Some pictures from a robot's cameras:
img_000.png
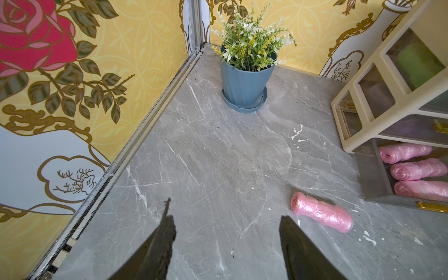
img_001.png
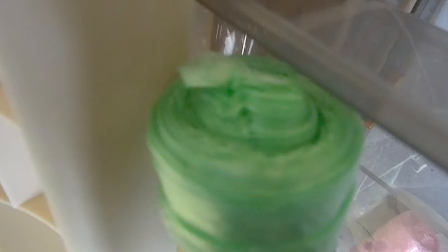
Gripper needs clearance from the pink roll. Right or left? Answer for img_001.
left
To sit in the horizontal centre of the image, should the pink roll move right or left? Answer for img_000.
left
